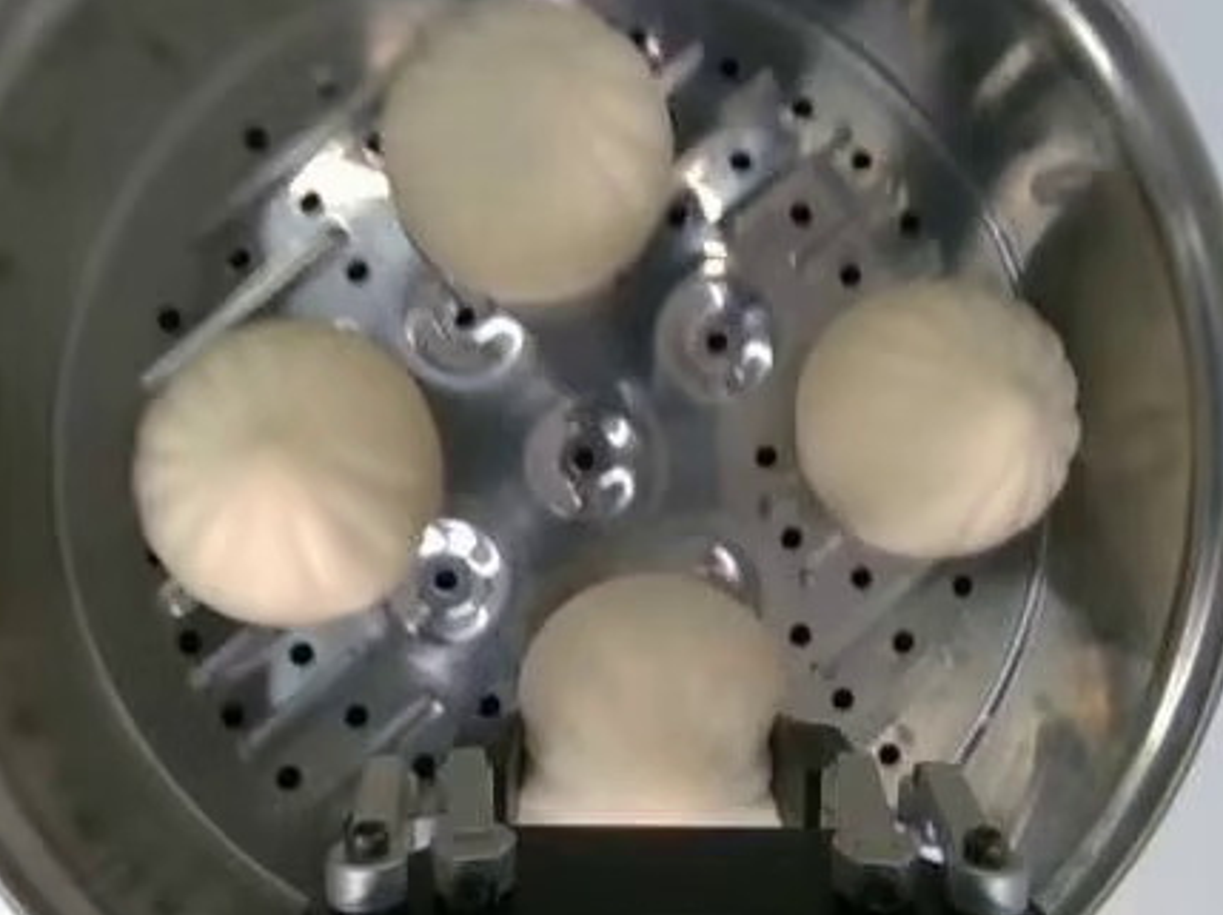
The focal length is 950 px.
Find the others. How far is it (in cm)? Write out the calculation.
Pixel: (525, 146)
Edge pixels: (380, 149), (674, 149)
Size in the image = 674 − 380 = 294 px
Real size ≈ 7.4 cm
Distance = focal length × real size / size in the image = 950 × 7.4 / 294 = 23.9 cm
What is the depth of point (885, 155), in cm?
27.4
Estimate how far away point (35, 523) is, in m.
0.23
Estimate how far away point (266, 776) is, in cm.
25.5
